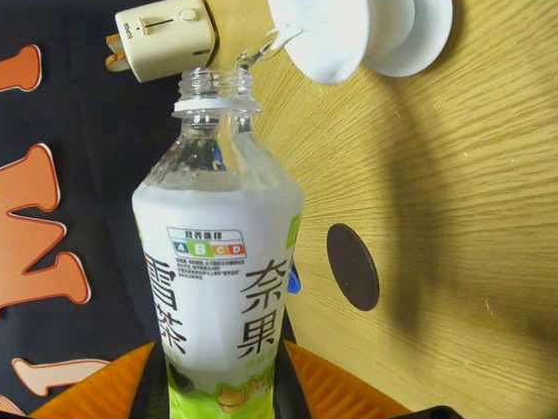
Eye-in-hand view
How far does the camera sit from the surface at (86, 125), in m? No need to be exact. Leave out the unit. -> 0.52
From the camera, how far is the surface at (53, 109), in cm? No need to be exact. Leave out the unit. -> 49
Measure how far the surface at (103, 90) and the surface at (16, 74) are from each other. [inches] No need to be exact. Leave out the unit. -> 8
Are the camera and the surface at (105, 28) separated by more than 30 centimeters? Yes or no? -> Yes
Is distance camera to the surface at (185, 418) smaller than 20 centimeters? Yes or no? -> Yes
